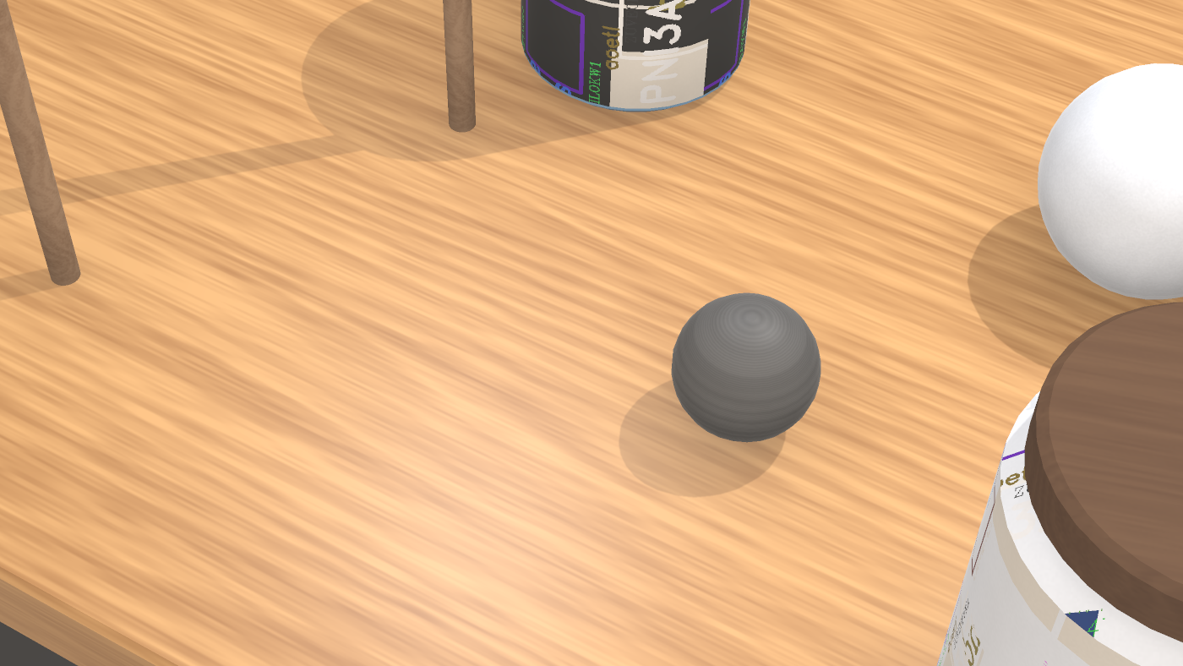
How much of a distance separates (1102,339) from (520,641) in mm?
171

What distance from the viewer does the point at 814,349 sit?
481 mm

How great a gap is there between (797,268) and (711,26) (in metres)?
0.082

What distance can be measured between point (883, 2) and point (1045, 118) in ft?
0.242

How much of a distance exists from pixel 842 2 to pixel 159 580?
308 mm

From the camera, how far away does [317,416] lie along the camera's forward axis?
0.501 metres

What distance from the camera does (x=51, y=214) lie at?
51.0 centimetres

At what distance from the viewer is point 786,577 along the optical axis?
1.539ft

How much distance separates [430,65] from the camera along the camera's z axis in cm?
59.9

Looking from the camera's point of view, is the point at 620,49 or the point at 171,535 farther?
the point at 620,49

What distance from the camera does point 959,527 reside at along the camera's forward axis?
48.1cm

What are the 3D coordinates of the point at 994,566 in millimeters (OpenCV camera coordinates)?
(79, 46, 360)

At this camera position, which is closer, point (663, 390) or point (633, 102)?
point (663, 390)

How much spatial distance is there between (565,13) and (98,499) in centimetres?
20.3

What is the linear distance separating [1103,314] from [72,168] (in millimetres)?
313

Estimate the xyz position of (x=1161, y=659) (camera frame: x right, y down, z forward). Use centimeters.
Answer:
(10.2, 5.9, 32.9)

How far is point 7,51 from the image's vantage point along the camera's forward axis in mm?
466

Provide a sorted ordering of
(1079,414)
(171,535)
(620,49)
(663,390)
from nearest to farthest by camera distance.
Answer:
(1079,414) → (171,535) → (663,390) → (620,49)

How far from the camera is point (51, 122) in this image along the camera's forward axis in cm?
57.6

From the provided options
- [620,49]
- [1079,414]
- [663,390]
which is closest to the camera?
[1079,414]

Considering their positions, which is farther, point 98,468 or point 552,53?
point 552,53

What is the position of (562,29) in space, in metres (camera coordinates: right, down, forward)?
(-0.009, -0.094, 0.566)

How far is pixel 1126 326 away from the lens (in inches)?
14.10
